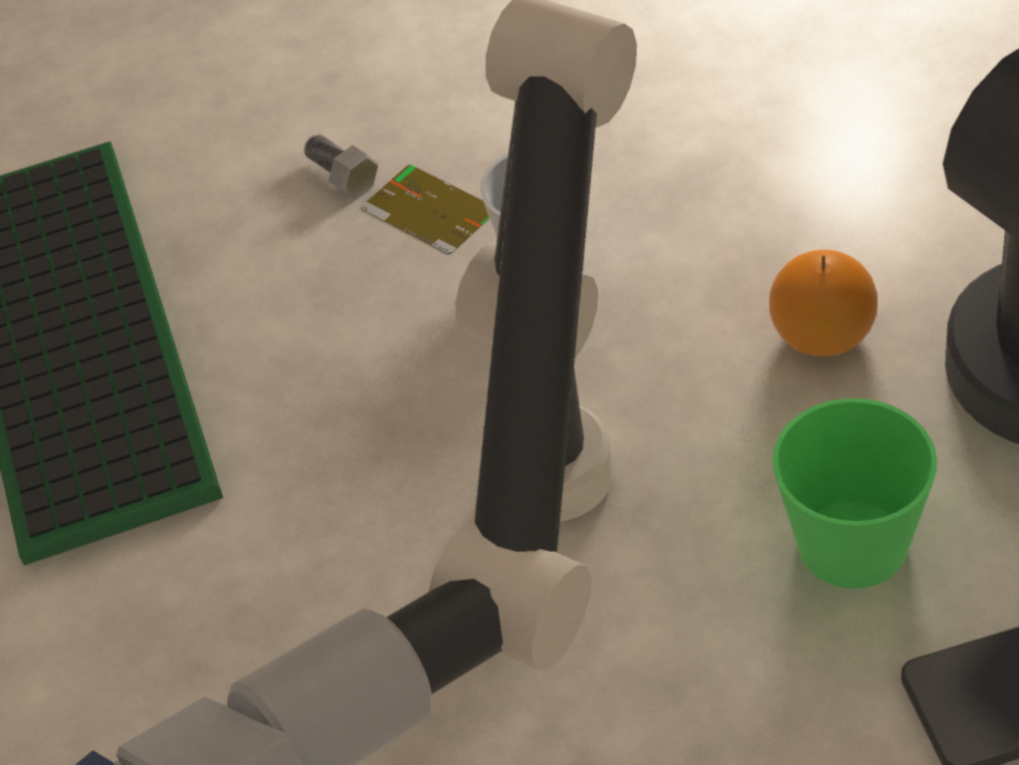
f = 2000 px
Please compute the straight-line distance between the bolt located at x=342, y=164 and the card located at x=428, y=208. Report lengths in cm. Reply in plain English.
Answer:
About 7 centimeters.
Please compute the straight-line distance between the cup located at x=854, y=483 and the keyboard located at x=88, y=365. Report lengths in cm. Reply in plain English.
Answer:
About 51 centimeters.
Please compute the straight-line distance between the point at x=201, y=274 and the point at x=423, y=299. Report lengths in cm. Reply in plain English.
Answer:
About 16 centimeters.
Please compute the straight-line distance between the point at x=8, y=229 and the point at x=69, y=394. Report lengths in cm. Reply in plain English.
Answer:
About 18 centimeters.
Please compute the straight-line distance between the point at x=61, y=359 and the point at x=5, y=393. Report lengths in cm. Reply in plain English.
Answer:
About 4 centimeters.
Which one is deeper in the image, the bolt located at x=342, y=164 or the cup located at x=854, y=483? Reply in plain English.
Answer:
The farther one is the bolt.
I'd like the distance from the camera to the card located at x=428, y=208. Report lengths in cm. Reply in plain English.
Answer:
That's 142 centimeters.
